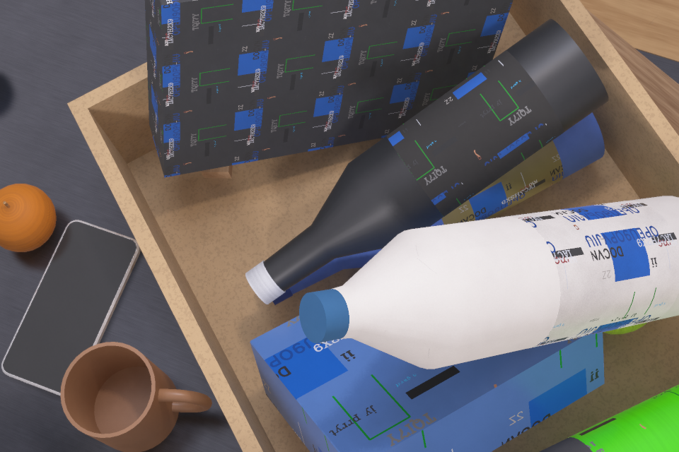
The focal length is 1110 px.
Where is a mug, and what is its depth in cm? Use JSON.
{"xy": [122, 395], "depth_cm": 94.1}
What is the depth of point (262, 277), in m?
0.853
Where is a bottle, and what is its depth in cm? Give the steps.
Pixel: (444, 155)
Edge pixels: (254, 291), (584, 55)
Apparent size = sqrt((584 - 254)^2 + (291 - 55)^2) = 406 px
True size: about 30.1 cm
Depth = focal length * true size / apparent size = 1110 * 30.1 / 406 = 82.3 cm
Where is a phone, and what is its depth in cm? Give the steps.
Pixel: (71, 304)
Edge pixels: (34, 386), (108, 230)
Apparent size = sqrt((108 - 34)^2 + (386 - 230)^2) = 173 px
True size: about 14.9 cm
Depth = focal length * true size / apparent size = 1110 * 14.9 / 173 = 95.6 cm
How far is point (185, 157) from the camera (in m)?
0.898
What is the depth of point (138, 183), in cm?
100.5
